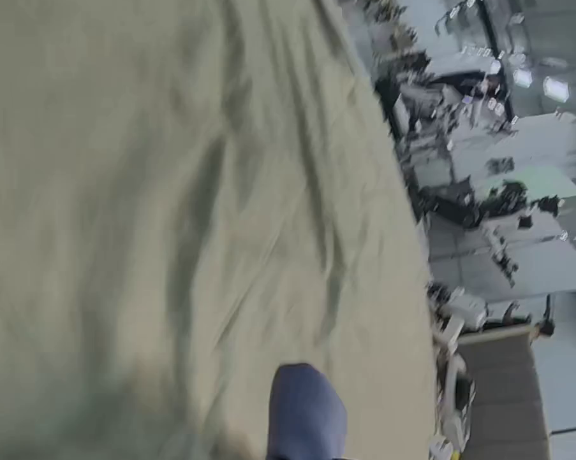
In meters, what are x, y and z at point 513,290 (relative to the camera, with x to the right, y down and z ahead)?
(1.961, 0.447, 2.722)

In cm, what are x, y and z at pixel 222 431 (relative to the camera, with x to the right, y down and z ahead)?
(-3.3, 9.3, 15.1)

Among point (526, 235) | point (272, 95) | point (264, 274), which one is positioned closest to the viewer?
point (264, 274)

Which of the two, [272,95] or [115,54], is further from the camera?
[272,95]

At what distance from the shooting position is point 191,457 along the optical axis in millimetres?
128

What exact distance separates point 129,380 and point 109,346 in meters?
0.015

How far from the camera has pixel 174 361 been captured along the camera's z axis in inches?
5.56

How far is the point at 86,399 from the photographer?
0.327ft

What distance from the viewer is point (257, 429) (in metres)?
0.174

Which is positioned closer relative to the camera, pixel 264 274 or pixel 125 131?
pixel 125 131

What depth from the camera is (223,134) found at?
218 millimetres

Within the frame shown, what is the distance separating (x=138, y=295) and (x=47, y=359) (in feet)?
0.152

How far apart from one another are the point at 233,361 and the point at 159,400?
2.15 inches

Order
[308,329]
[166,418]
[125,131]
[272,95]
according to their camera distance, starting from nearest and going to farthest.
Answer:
[166,418] < [125,131] < [308,329] < [272,95]

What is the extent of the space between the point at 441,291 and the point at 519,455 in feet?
1.992

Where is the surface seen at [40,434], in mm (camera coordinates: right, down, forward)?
(-77, 55, 80)

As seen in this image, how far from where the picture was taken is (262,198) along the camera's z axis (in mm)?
245

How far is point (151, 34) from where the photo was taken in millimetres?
173

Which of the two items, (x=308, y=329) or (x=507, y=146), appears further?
(x=507, y=146)

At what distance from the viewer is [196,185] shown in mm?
184

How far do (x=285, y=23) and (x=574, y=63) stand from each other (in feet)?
26.962

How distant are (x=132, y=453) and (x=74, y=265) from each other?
0.231 feet

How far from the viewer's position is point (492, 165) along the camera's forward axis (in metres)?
5.446
